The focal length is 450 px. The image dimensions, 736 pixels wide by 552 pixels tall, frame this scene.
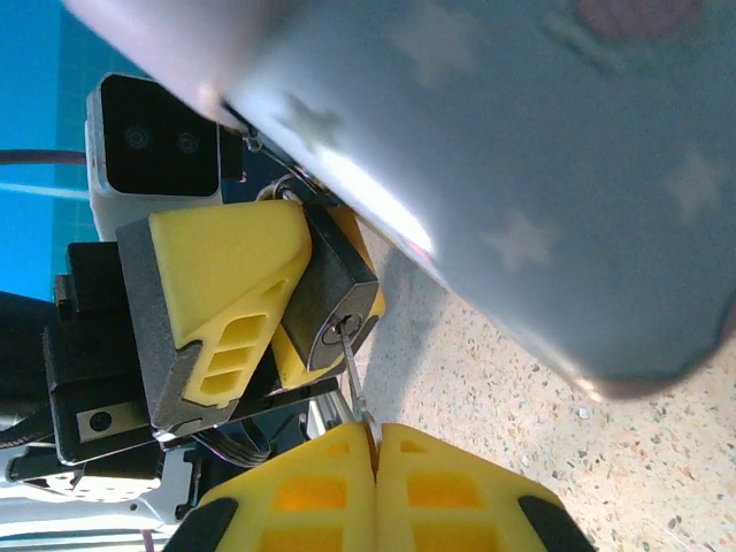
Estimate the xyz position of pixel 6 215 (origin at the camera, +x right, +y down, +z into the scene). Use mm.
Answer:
(-520, -93, 638)

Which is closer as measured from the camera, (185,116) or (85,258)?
(85,258)

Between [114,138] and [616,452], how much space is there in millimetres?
195

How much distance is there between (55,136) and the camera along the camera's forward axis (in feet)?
2.093

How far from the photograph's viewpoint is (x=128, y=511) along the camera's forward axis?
1.188 ft

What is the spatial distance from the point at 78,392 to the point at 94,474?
0.381 feet

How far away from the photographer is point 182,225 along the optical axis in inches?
4.07

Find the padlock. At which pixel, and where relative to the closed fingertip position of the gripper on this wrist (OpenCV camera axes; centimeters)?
(326, 301), offset (-1.1, -3.0, 0.8)

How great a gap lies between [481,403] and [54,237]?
2.260 feet

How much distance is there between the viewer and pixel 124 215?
166 mm

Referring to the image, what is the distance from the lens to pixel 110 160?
155 mm

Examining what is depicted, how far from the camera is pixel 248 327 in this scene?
110 millimetres

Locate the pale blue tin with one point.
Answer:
(493,148)

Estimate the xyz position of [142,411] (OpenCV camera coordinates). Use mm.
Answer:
(-73, 42, 144)

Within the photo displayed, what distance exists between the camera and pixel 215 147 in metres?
0.176

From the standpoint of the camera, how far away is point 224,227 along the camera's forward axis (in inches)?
4.01

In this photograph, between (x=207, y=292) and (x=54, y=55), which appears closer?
(x=207, y=292)

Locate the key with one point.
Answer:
(353, 385)

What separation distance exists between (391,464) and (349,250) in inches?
1.84

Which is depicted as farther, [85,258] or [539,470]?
[539,470]
